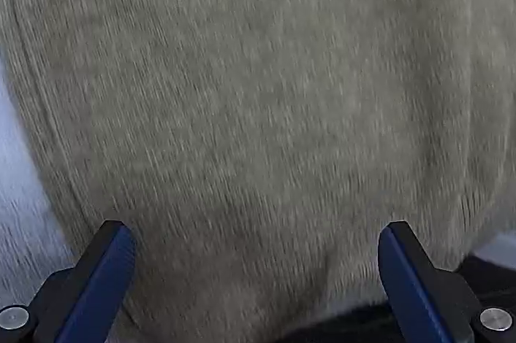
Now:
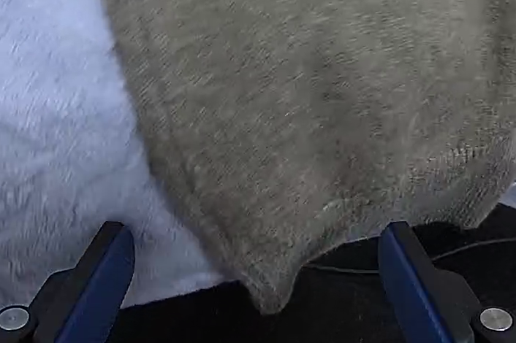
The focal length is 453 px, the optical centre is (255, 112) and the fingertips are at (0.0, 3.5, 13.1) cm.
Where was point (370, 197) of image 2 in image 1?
[296, 308]
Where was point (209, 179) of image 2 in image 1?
[143, 311]
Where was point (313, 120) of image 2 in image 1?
[231, 253]
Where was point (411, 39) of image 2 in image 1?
[326, 171]
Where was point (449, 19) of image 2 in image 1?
[370, 139]
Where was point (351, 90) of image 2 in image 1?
[263, 229]
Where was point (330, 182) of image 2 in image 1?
[256, 298]
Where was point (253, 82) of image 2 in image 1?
[168, 236]
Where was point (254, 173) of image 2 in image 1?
[182, 303]
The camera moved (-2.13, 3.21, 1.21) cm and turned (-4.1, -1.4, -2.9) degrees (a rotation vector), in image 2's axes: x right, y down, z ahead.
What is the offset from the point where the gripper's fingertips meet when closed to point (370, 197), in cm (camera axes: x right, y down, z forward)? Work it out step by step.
Match in image 1: (296, 308)
Lens distortion: too large to triangulate
Depth by eye: about 14.0 cm
Right of the camera: about 3.7 cm
Down from the camera: about 2.7 cm
Offset = (right, down, depth) - fingertips = (3.7, 2.7, 14.0) - (0.0, 3.5, 13.1) = (3.7, -0.8, 0.9) cm
Between the fingers? maybe
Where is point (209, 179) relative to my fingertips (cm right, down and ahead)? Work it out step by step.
Match in image 1: (143, 311)
Lens distortion: too large to triangulate
Depth by eye: about 12.1 cm
Right of the camera = (x - centre x) * depth / focal length = (209 - 255) * 12.1 / 453 = -1.2 cm
Down from the camera = (y - centre y) * depth / focal length = (179 - 112) * 12.1 / 453 = 1.8 cm
Offset = (right, down, depth) - fingertips = (-1.2, 1.8, 12.1) - (0.0, 3.5, 13.1) = (-1.2, -1.7, -1.0) cm
Between the fingers? no
